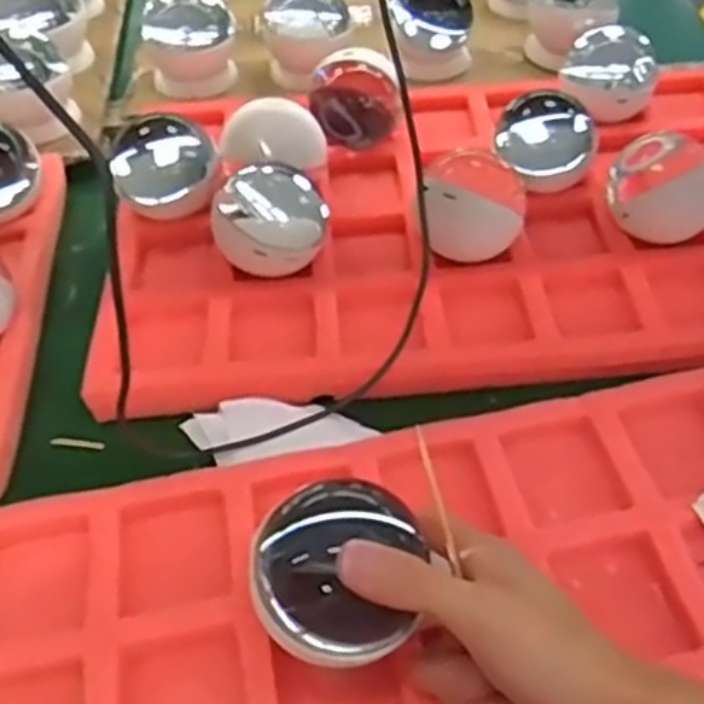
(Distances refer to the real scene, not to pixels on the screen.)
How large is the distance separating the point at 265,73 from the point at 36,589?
20.81 inches

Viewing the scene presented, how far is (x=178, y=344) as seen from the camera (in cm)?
59.1

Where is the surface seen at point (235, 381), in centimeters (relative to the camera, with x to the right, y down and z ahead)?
(-7.1, 1.8, 57.8)

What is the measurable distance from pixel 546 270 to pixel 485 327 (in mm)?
70

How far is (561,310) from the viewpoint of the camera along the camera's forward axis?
59.8 centimetres

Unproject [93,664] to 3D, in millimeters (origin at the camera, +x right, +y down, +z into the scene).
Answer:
(-118, 143, 439)

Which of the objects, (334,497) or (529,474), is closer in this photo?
(334,497)

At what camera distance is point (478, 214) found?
24.07 inches

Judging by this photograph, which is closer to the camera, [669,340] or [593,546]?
[593,546]

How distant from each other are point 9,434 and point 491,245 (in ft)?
1.08

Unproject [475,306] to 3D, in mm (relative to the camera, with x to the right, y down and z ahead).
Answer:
(82, -30, 608)

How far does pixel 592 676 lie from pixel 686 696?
3.6cm

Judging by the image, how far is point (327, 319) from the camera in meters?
0.60

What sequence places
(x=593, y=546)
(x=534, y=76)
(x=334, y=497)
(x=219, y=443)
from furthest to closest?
(x=534, y=76)
(x=219, y=443)
(x=593, y=546)
(x=334, y=497)

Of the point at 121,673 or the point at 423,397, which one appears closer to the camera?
the point at 121,673

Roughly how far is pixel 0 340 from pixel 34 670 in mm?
244

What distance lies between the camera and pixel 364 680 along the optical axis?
0.43 metres

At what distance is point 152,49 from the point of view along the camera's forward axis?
2.614 feet

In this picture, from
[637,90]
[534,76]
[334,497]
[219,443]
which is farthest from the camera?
[534,76]

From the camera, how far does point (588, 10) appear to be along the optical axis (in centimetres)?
77.1

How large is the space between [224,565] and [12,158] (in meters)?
0.38

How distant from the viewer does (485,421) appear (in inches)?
20.58

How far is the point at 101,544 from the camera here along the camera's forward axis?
48.2 cm
